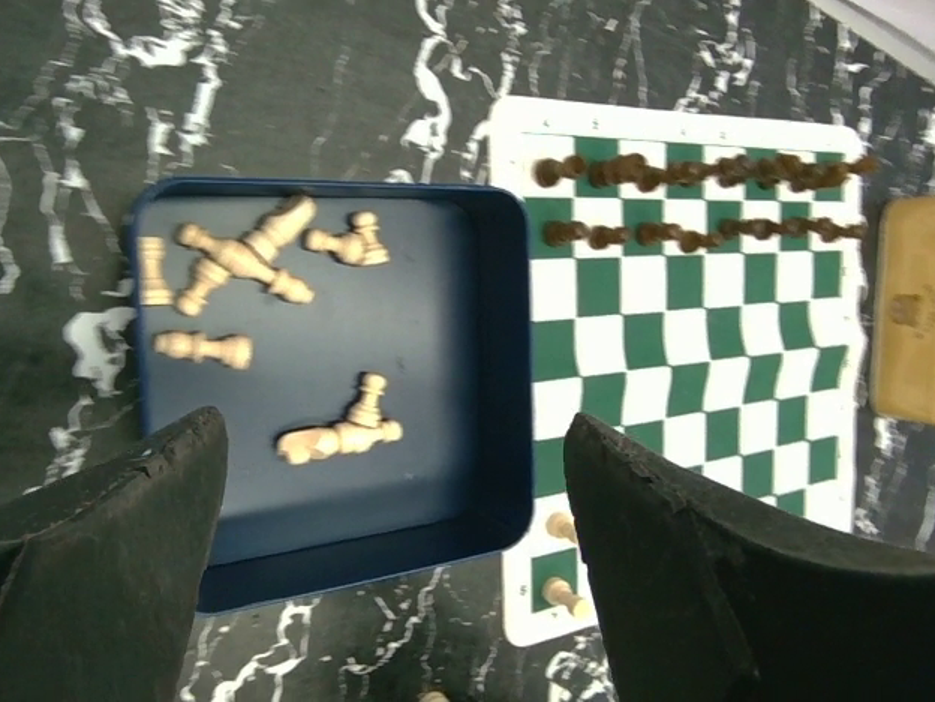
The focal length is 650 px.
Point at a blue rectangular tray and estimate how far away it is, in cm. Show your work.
Location: (346, 521)
Opposite edges: (142, 397), (529, 383)
Apparent span = √((529 - 142)² + (397 - 383)²) = 387 px
Physical span ≈ 19.1 cm
Depth = focal length · physical span / apparent span = 650 · 19.1 / 387 = 32.1 cm
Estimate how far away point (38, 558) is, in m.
0.072
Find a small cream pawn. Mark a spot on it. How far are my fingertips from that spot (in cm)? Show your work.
Where the fingertips would meet: at (393, 425), depth ≈ 14.9 cm
Small cream pawn: at (558, 593), depth ≈ 40.2 cm
Forward = object depth - fingertip depth = 40.2 - 14.9 = 25.3 cm
Right of the fingertips ≈ 9.9 cm
Down from the fingertips ≈ 13.4 cm
Distance = √(forward² + right² + down²) = √(25.3² + 9.9² + 13.4²) = 30.3 cm
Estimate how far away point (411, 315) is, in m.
0.358
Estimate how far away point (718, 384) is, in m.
0.457
